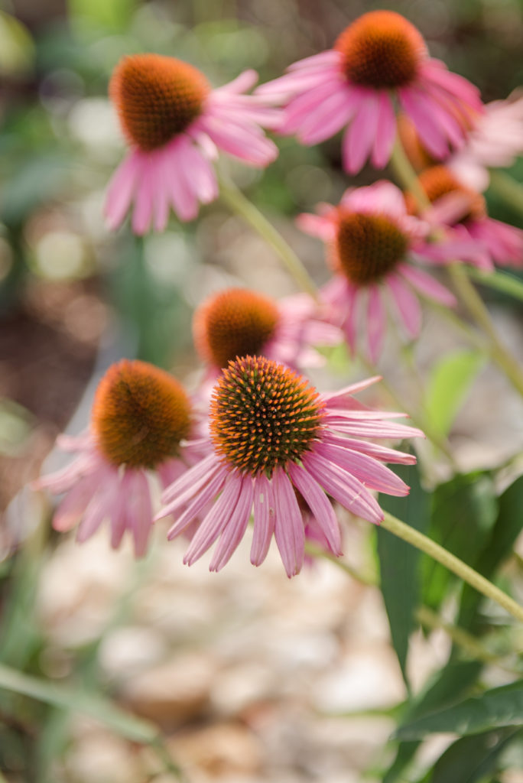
The pink petal seen at (288, 524) has a width of 0.3 inches.
The breadth of the green stem seen at (267, 235) is about 0.2 inches.
From the image, the width of the flower disc florets seen at (262, 416) is estimated at 1.3 inches.
The span of the echinacea flower seen at (283, 462) from edge to edge is 2.8 inches.
In camera coordinates, the green leaf seen at (401, 562) has a depth of 13.2 inches.
The distance separating the flower disc florets seen at (262, 416) and the pink petal seen at (288, 524) is roughly 1.3 inches.
